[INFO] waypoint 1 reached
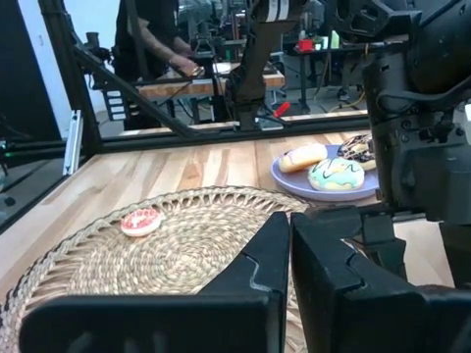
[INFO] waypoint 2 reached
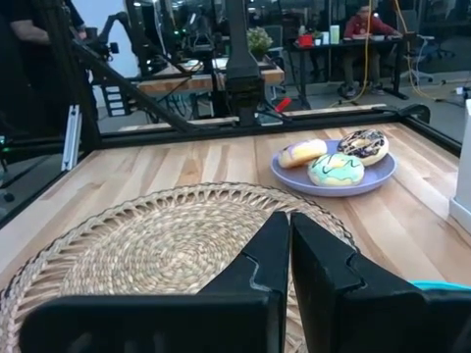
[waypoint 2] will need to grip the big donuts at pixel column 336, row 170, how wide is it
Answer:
84 mm wide.
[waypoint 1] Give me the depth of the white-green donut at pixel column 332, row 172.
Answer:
Approximately 473 mm.
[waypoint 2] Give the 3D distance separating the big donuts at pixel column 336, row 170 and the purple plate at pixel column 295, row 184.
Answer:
Roughly 64 mm in a straight line.
